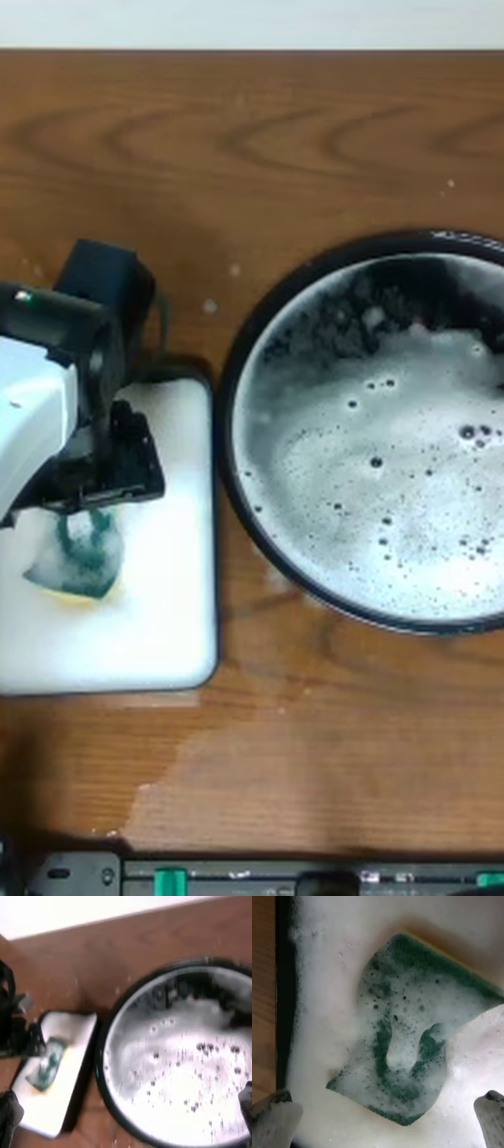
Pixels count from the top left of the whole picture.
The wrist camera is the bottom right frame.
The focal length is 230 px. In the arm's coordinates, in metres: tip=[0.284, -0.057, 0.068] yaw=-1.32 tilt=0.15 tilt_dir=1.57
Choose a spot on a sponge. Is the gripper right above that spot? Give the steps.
Sponge: pixel (414, 1029)
Spot straight below the gripper: (398, 1042)
Error right in the image: about 0.010 m
Error up in the image: about 0.010 m
Image right, in the arm's axes = (cos(yaw), sin(yaw)) = (cos(-1.32), sin(-1.32)) = (0.248, -0.969)
Image up, in the arm's axes = (-sin(yaw), cos(yaw)) = (0.969, 0.248)
Move = error right * image right + error up * image up = 0.010 * (0.248, -0.969) + 0.010 * (0.969, 0.248) = (0.012, -0.007) m
Goal = tip + move = (0.284, -0.057) + (0.012, -0.007) = (0.296, -0.064) m
Length of the move = sqrt(0.012^2 + (-0.007)^2) = 0.014 m
Lined up (within 0.02 m)? 0.014 < 0.02, so yes
